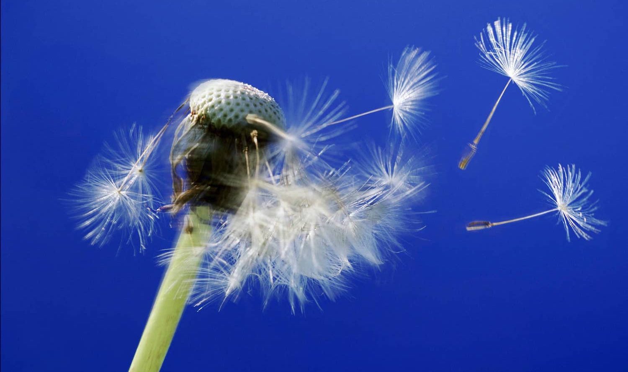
What is the depth value of the dandelion seed head at pixel x=231, y=104? (in meters) No need to be exact.
0.11 metres

